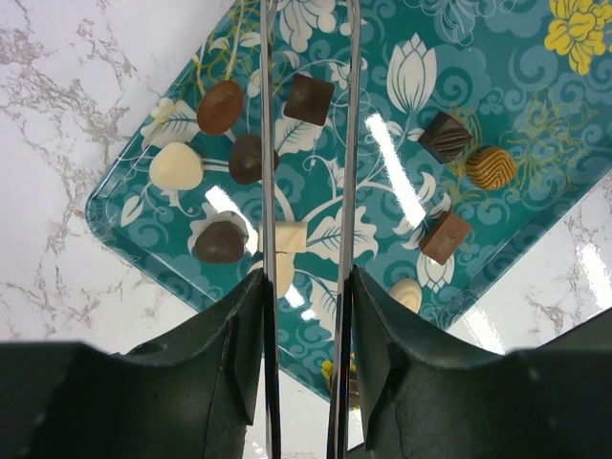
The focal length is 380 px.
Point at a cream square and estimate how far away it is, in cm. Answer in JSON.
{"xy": [289, 236], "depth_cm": 26.3}
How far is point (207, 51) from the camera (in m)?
0.23
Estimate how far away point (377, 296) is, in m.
0.11
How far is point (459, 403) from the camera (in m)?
0.05
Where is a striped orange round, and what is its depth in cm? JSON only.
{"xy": [490, 167], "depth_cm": 25.6}
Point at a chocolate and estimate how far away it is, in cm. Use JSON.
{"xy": [308, 100], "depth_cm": 23.5}
